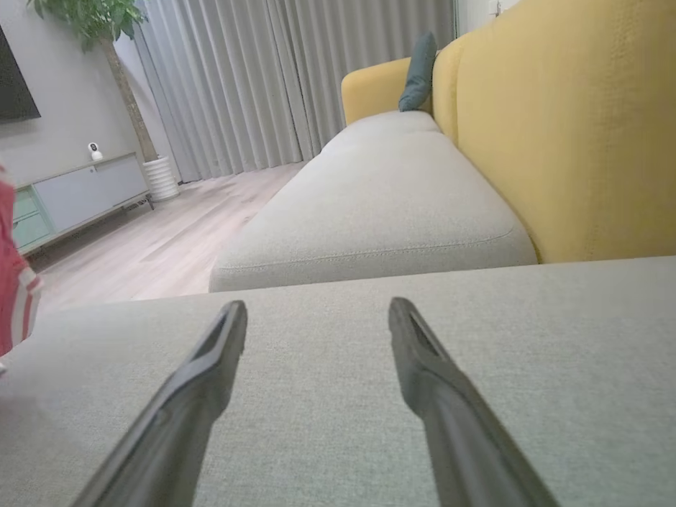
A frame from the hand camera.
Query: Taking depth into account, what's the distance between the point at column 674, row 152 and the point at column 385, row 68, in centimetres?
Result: 245.8 centimetres
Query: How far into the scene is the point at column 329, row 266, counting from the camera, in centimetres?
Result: 57.7 centimetres
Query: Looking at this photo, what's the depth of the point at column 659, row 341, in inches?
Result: 9.2 inches
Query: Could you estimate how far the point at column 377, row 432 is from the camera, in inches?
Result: 7.9 inches
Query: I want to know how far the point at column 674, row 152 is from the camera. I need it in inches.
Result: 15.6 inches
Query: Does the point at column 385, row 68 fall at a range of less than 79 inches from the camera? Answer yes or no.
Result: no
